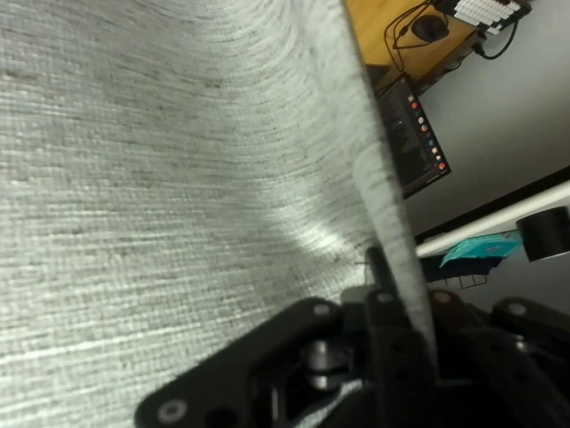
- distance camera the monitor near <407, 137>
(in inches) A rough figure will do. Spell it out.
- fifty inches
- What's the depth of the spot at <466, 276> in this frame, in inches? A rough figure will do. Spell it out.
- fifty-six inches
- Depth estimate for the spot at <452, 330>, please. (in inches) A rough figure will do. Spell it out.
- four inches
